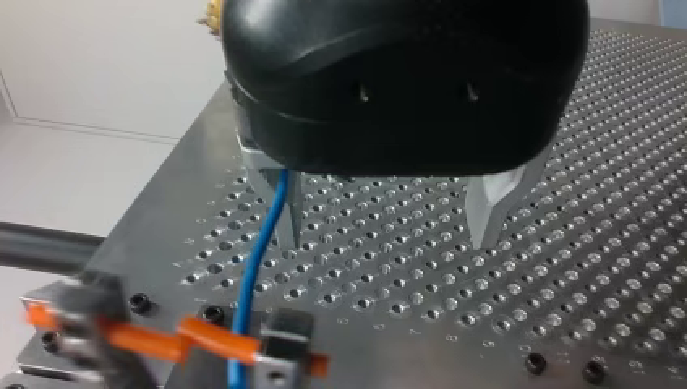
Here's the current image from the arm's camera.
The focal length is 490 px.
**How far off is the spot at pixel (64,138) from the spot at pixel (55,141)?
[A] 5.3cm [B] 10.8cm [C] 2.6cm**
C

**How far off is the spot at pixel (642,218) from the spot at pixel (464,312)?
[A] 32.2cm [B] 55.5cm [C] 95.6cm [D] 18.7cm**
D

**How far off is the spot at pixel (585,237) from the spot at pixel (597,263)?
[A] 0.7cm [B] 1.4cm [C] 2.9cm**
C

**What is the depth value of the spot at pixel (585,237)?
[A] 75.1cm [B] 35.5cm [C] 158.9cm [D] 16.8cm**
B

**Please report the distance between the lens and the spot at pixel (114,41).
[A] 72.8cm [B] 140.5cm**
B

